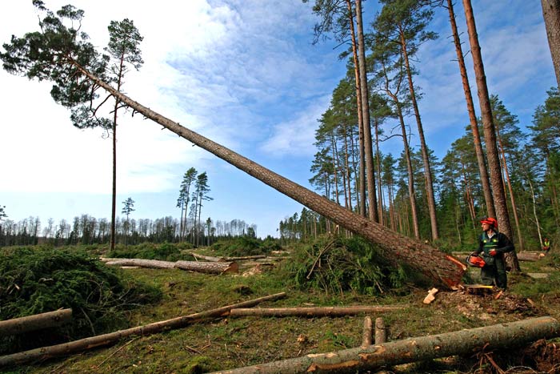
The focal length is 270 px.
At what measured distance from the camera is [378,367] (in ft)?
8.29

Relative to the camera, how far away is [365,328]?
3.59m

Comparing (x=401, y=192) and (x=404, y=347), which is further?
(x=401, y=192)

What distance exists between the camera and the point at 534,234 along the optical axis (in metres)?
24.3

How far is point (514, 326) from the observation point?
8.97 ft

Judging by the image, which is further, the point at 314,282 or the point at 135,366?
the point at 314,282

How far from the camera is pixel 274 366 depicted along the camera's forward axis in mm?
2459

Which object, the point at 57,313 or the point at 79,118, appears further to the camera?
the point at 79,118

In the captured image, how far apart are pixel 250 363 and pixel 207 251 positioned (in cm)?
1694

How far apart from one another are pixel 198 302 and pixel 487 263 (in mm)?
5895

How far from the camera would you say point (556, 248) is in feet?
27.5

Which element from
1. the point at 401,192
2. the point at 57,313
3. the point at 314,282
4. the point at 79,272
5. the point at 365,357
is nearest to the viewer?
the point at 365,357

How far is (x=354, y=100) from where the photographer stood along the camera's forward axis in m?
19.4

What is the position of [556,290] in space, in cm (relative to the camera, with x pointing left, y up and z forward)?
(-537, -201, 530)

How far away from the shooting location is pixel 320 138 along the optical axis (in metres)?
28.4

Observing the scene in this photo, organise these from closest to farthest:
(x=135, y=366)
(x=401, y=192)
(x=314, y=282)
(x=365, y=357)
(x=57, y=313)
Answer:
(x=365, y=357), (x=135, y=366), (x=57, y=313), (x=314, y=282), (x=401, y=192)

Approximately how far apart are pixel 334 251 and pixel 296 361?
4264mm

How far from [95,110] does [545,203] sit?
116 feet

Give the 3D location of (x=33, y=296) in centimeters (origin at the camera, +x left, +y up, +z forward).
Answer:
(386, -171, 426)

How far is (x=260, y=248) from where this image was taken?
17.1m

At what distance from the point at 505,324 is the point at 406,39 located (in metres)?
17.1

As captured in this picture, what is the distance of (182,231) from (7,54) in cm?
3915

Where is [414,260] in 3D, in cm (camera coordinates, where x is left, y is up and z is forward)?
(-276, -151, 559)
